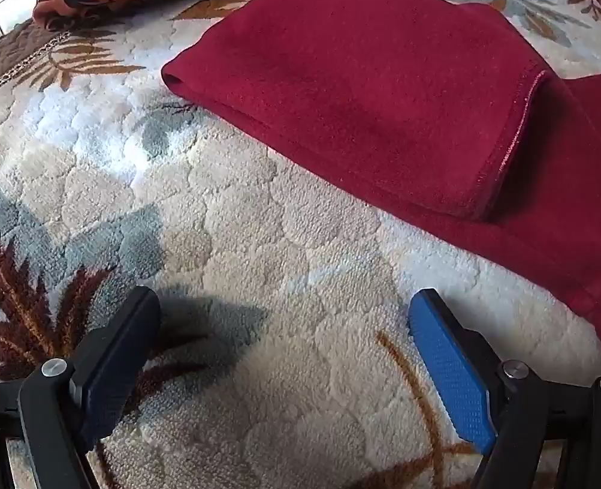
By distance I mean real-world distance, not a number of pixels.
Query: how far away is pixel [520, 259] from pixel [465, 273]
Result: ~2.2 centimetres
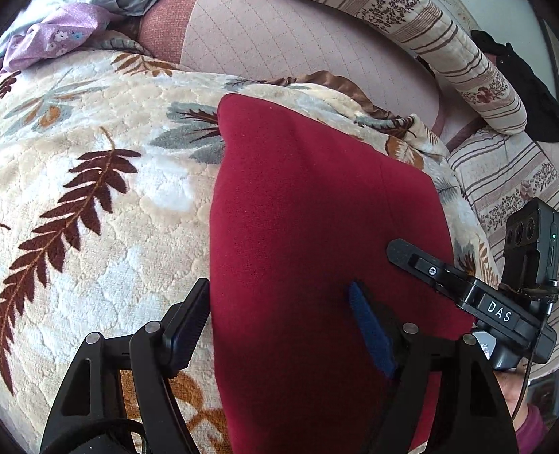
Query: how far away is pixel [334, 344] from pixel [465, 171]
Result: ~63.6 centimetres
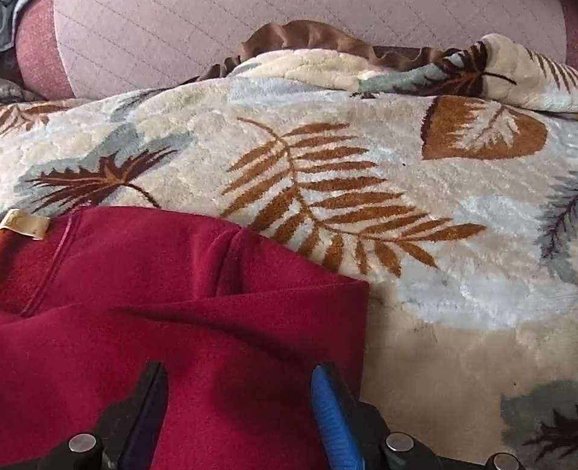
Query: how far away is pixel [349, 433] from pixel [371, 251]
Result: ~12.8 centimetres
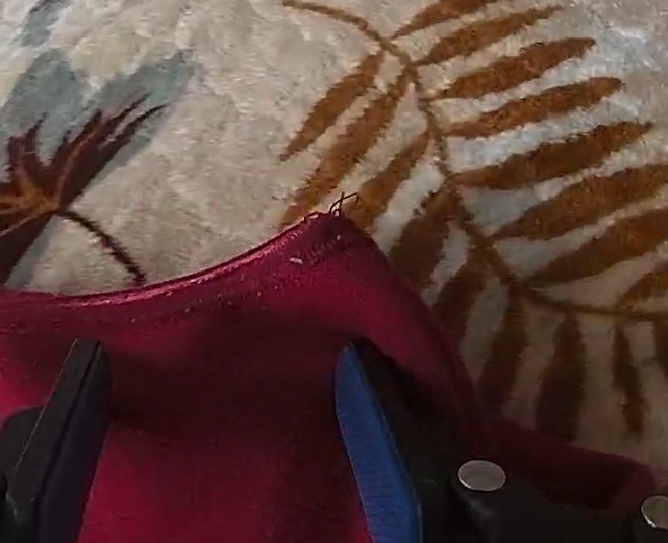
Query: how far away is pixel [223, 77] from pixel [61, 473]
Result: ~14.8 centimetres
